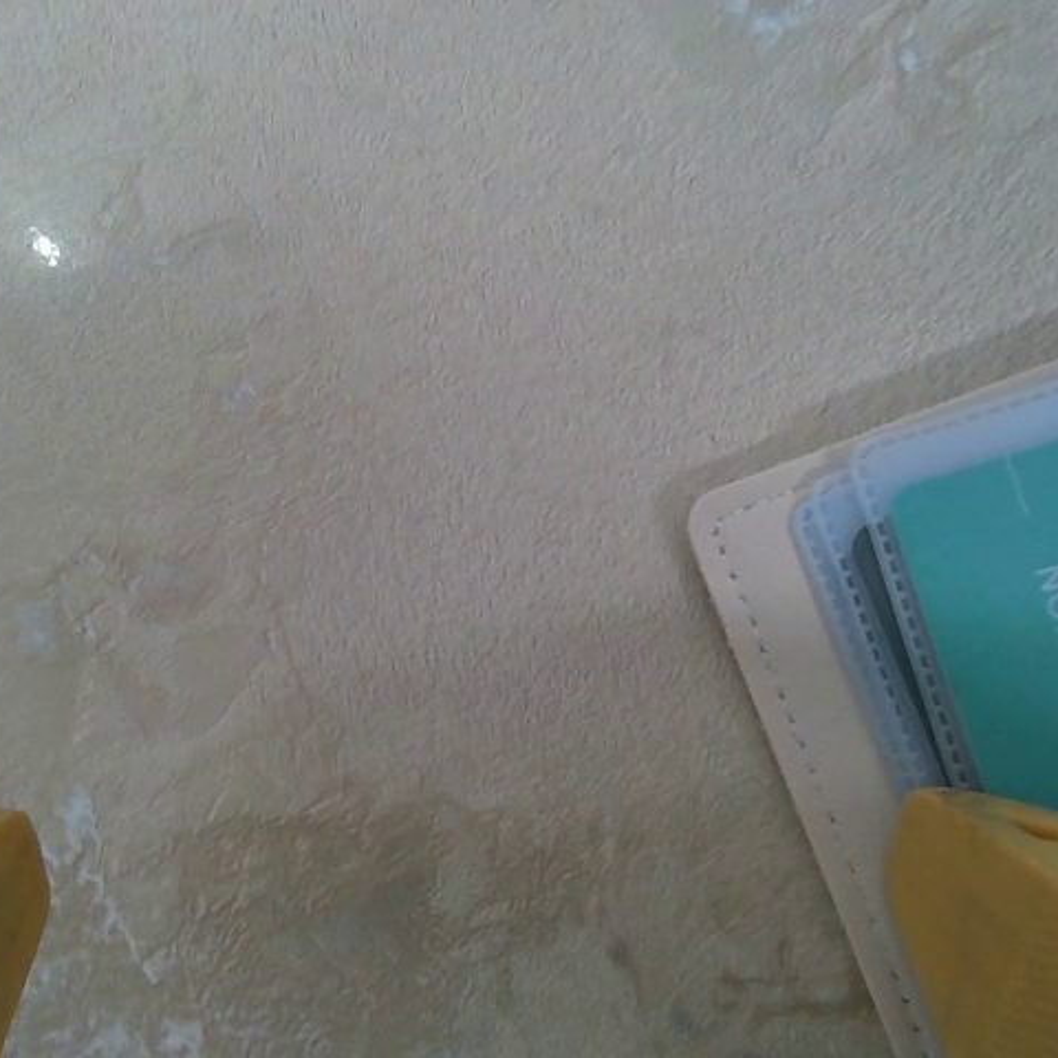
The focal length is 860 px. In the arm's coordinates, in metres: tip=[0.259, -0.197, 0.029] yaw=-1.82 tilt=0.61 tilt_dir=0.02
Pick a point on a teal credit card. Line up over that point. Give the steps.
Teal credit card: pixel (1045, 640)
Going straight down, the gripper lands at: (480, 809)
Gap right in the picture ≈ 0.062 m
Gap up in the picture ≈ 0.022 m
Picture right, in the arm's axes = (cos(yaw), sin(yaw)) = (cos(-1.82), sin(-1.82)) = (-0.247, -0.969)
Picture up, in the arm's axes = (-sin(yaw), cos(yaw)) = (0.969, -0.247)
Move = gap right × picture right + gap up × picture up = 0.062 × (-0.247, -0.969) + 0.022 × (0.969, -0.247) = (0.006, -0.066) m
Target = tip + move = (0.259, -0.197) + (0.006, -0.066) = (0.265, -0.263) m
Distance to move = √(0.006² + (-0.066)²) = 0.066 m
Already lined up (within 0.02 m)? 0.066 ≥ 0.02, so no
